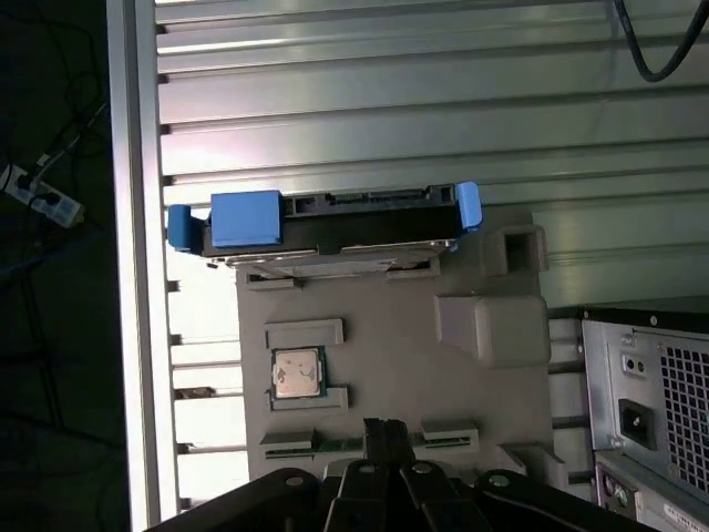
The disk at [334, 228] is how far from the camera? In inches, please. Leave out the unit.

6.6

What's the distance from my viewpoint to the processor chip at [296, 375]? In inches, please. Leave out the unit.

11.9

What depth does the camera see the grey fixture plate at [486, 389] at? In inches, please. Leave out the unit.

12.2

